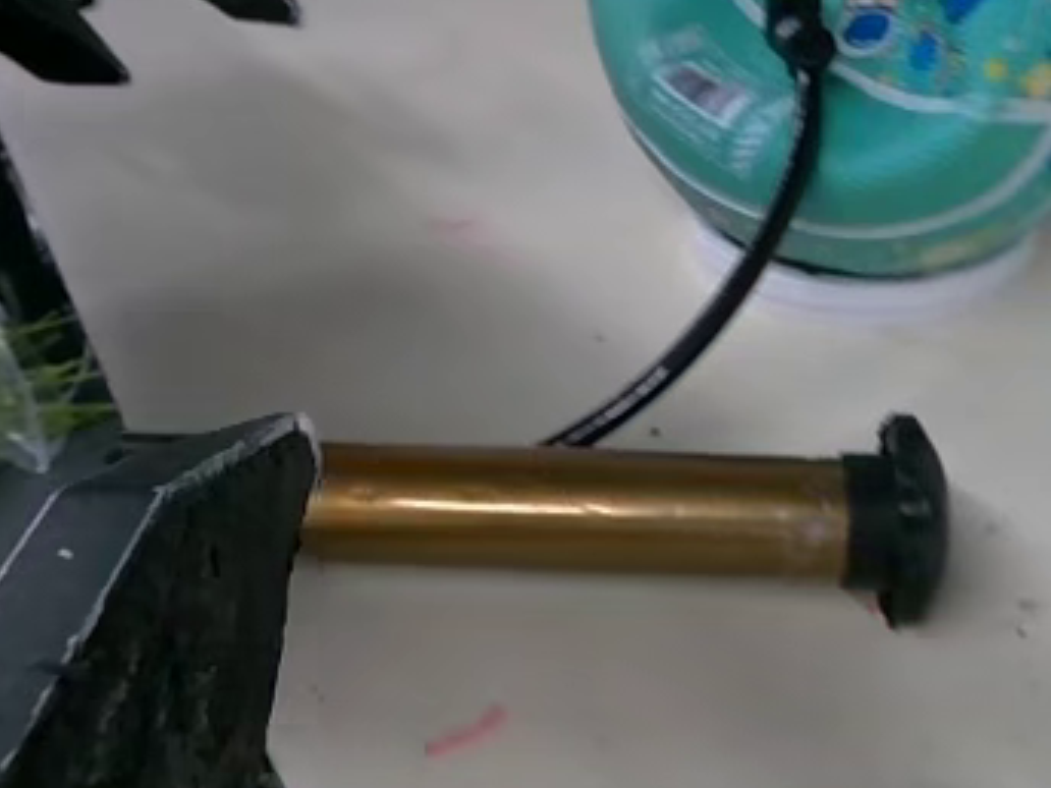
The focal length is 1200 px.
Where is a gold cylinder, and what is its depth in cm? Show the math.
Location: (398, 505)
Endpoints: (574, 570), (579, 451)
Size in pixels = sqrt((579 - 574)^2 + (570 - 451)^2) = 119 px
Actual size ≈ 2.7 cm
Distance from the camera = focal length * actual size / size in pixels = 1200 * 2.7 / 119 = 27.2 cm
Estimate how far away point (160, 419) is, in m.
0.346
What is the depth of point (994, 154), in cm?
30.6
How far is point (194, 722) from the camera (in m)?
0.075
